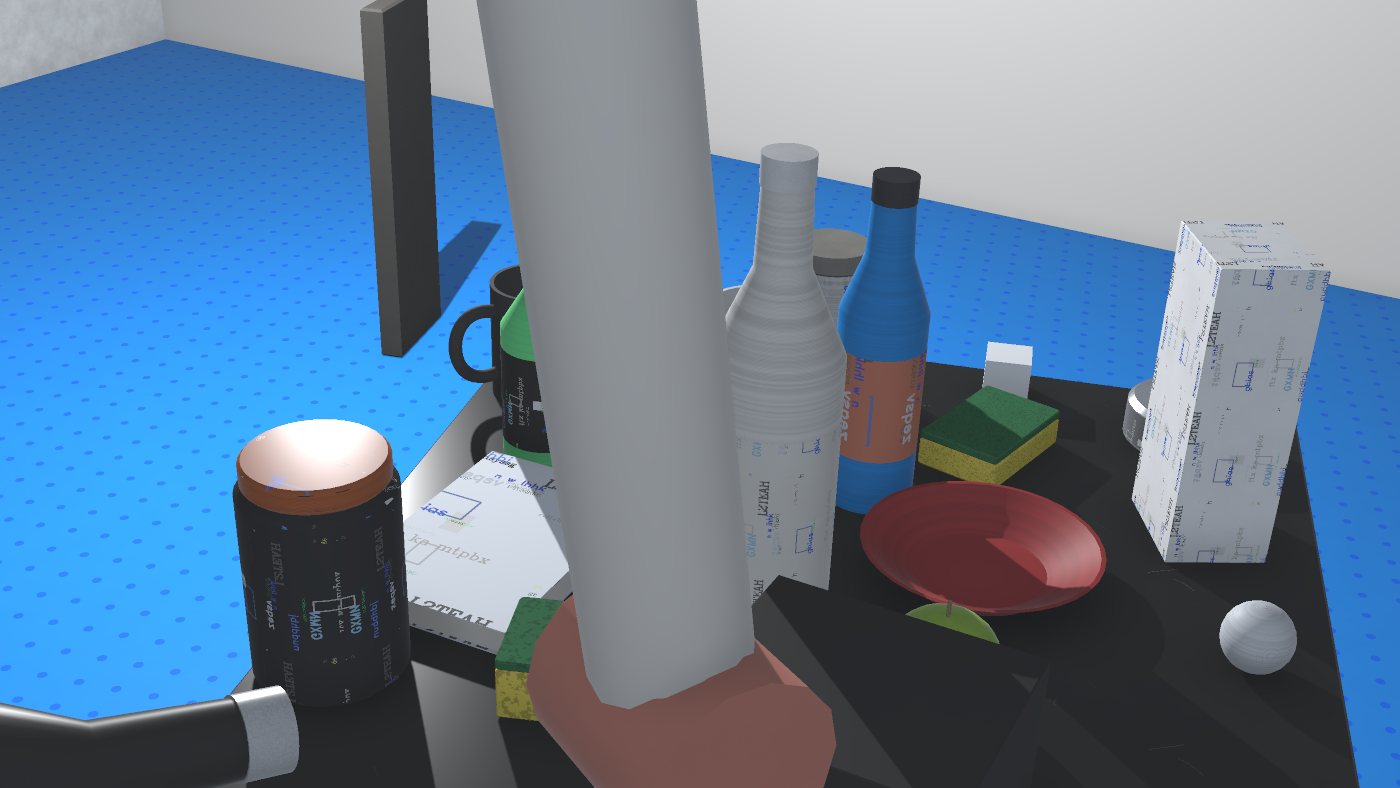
Q: Can you tell me whether the block at pixel (1008, 368) or the bottle at pixel (883, 349) is closer to the camera?
A: Between the block at pixel (1008, 368) and the bottle at pixel (883, 349), the one that comes first in depth is the bottle.
Q: What is the distance between the camera and the box at pixel (1227, 389) in inches?
A: The picture puts the box at pixel (1227, 389) at a depth of 39.6 inches.
Q: Is the surface at (843, 170) more than 85 inches from where the picture was taken? Yes or no?
A: yes
Q: Estimate the distance between the camera and the ball at pixel (1258, 637). Use inches.
A: The ball at pixel (1258, 637) is at a depth of 36.8 inches.
